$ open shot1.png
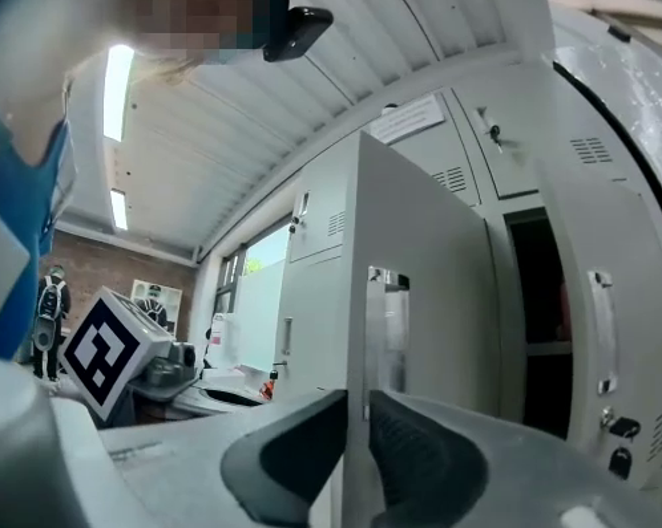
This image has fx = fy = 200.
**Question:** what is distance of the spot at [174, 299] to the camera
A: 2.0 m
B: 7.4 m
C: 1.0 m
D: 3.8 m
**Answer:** D

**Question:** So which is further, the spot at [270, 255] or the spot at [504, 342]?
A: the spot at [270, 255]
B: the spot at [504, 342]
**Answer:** A

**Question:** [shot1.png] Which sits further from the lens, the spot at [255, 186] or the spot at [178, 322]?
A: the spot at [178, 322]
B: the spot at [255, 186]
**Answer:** A

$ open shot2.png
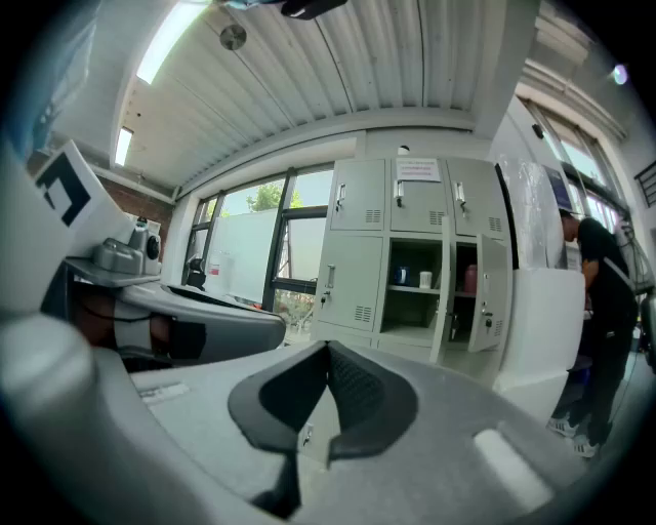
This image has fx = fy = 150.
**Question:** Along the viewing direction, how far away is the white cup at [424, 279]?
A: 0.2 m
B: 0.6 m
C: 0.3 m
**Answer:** B

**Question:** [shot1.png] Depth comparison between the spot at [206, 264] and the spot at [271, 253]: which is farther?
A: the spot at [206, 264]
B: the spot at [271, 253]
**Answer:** A

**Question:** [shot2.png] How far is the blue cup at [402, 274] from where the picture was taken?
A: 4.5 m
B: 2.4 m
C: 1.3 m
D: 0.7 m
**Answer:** D

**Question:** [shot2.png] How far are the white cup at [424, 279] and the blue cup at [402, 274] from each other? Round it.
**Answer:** 0.1 m.

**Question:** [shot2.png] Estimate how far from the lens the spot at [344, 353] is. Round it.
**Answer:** 0.1 m.

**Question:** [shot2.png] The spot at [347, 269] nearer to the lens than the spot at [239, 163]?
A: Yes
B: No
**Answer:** A

